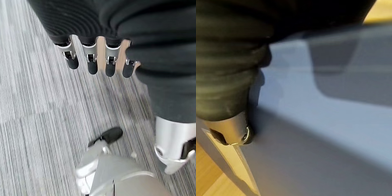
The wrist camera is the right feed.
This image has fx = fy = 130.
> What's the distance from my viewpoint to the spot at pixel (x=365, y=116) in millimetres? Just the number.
63
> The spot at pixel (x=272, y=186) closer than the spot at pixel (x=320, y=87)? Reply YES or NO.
NO
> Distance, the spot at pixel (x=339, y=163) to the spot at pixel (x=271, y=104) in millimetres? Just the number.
56
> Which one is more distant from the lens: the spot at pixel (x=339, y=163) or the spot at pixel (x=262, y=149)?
spot at pixel (x=262, y=149)
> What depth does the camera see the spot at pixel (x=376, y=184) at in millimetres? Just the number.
79
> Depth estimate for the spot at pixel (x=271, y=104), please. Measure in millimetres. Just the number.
87
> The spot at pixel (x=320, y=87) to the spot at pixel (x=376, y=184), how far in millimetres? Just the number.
65
